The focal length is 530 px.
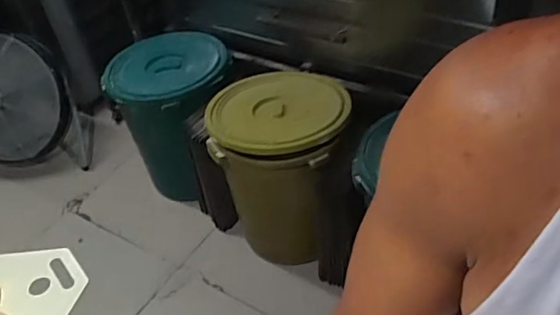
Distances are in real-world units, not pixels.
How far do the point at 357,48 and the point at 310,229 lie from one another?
668 mm

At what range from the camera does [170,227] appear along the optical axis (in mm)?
2025

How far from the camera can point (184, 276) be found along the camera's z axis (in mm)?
1859

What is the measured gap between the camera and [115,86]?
1851mm

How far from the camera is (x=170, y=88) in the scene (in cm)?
182.2

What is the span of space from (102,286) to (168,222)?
342 millimetres

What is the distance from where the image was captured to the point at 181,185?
209.5 centimetres

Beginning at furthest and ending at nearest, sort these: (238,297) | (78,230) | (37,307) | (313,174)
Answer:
(78,230) > (238,297) > (313,174) > (37,307)

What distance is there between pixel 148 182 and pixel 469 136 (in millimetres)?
2009

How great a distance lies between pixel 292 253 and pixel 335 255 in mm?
160

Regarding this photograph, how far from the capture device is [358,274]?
1.266ft

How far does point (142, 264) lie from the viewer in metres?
1.916

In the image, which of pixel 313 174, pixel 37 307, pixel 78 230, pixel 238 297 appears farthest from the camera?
pixel 78 230

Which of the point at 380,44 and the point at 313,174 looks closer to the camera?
the point at 313,174

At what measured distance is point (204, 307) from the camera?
5.795 feet

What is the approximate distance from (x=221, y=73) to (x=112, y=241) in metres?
0.753

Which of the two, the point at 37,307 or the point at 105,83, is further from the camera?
the point at 105,83

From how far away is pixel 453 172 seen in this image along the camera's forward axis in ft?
0.854

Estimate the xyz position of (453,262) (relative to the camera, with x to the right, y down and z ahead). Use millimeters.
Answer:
(97, 59, 298)

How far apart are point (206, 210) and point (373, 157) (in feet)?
2.729

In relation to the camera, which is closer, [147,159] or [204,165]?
[204,165]

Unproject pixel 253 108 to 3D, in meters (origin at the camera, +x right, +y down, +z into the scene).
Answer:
(-0.083, -0.151, 1.643)

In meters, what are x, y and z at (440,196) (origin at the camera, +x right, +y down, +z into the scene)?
(0.083, 0.020, 0.275)
